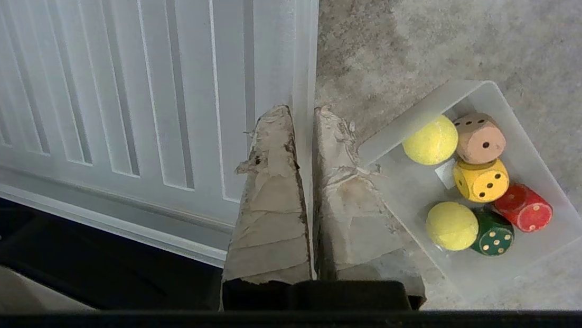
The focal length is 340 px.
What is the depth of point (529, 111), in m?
0.437
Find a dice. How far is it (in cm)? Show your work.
Position in the image: (480, 180)
Edge pixels: (480, 165), (481, 203)
Span in the image = √((481 − 480)² + (203 − 165)²) = 38 px
Actual span ≈ 4.9 cm
Depth = focal length × actual span ÷ span in the image = 340 × 4.9 ÷ 38 = 43.8 cm
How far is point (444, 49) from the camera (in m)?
0.419
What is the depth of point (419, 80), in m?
0.432
